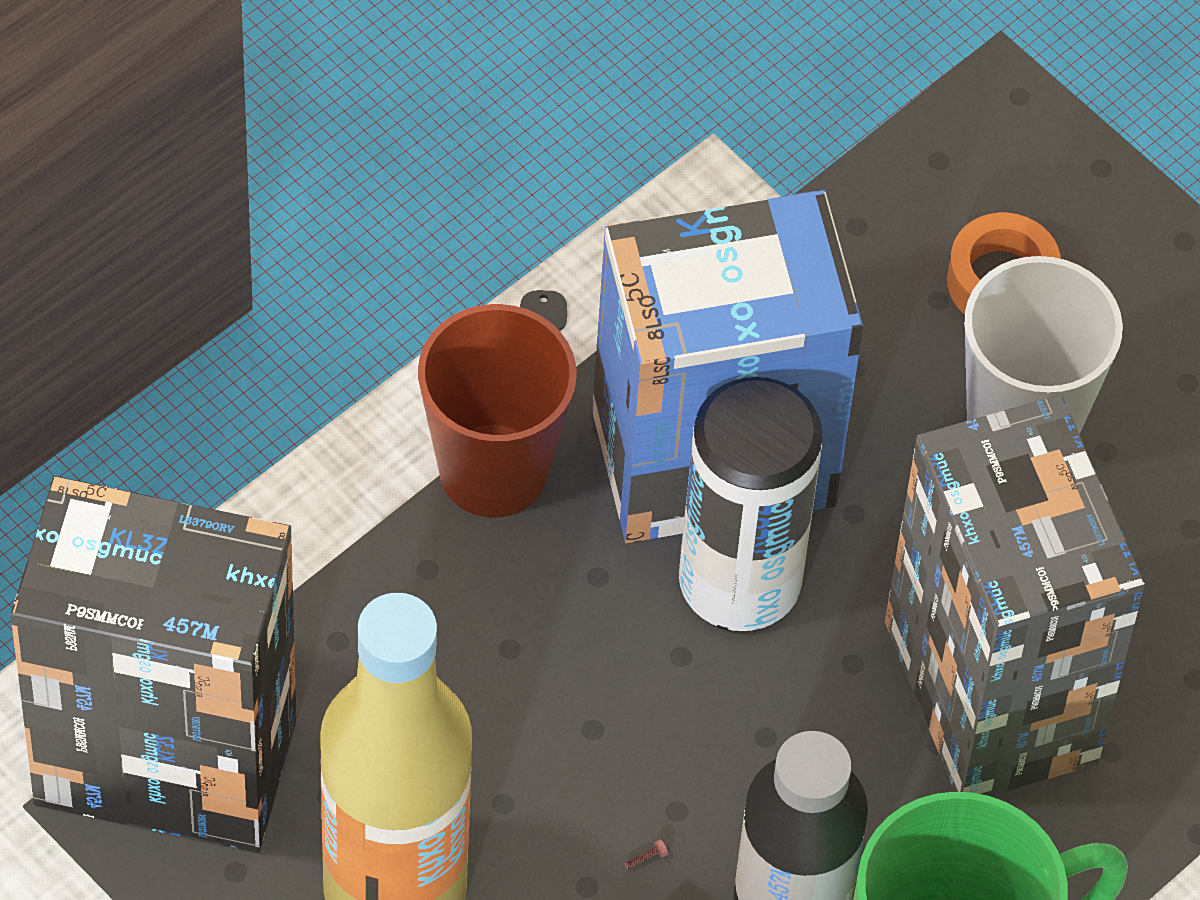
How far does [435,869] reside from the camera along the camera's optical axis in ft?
7.361

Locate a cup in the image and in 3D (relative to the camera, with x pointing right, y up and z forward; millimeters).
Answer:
[495,404], at (-45, 20, 2408)

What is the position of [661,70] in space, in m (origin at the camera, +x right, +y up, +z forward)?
(0.036, 0.222, 3.249)

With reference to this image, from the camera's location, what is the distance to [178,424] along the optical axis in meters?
3.121

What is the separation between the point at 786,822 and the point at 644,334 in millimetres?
210

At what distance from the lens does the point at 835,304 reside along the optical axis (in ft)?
7.480

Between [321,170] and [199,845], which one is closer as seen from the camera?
[199,845]

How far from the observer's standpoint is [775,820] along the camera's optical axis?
2.224 meters

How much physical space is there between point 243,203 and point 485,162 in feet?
0.680

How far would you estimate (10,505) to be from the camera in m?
3.092

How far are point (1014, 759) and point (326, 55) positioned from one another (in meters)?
1.049

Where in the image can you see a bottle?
[396, 767]

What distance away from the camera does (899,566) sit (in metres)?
2.330

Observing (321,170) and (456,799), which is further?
(321,170)

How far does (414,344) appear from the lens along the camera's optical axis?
3.152m

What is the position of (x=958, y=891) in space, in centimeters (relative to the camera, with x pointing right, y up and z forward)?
(14.9, -18.3, 230.1)

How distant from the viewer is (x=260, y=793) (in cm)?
228.0

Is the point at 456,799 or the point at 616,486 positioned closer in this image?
the point at 456,799

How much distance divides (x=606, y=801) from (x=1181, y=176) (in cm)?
99.9
